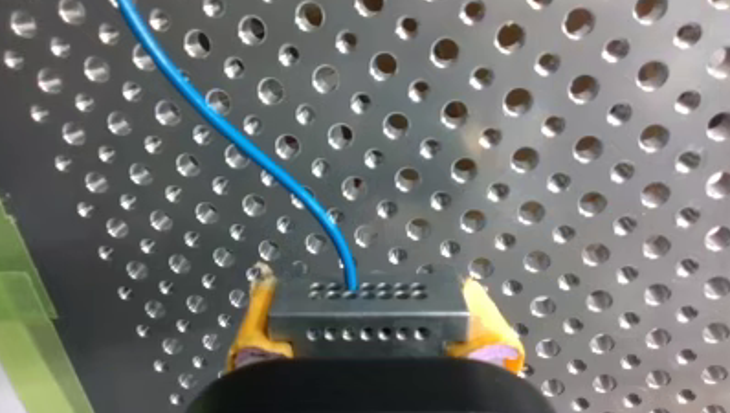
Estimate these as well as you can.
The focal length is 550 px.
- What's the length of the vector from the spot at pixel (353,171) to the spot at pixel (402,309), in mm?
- ~94mm
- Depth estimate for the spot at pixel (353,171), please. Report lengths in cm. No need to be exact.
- ~20cm
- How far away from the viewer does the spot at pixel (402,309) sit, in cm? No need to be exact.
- ~11cm
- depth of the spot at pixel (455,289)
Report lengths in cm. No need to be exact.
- ~12cm
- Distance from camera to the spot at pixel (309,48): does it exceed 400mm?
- nope
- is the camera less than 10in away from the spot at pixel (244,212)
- yep
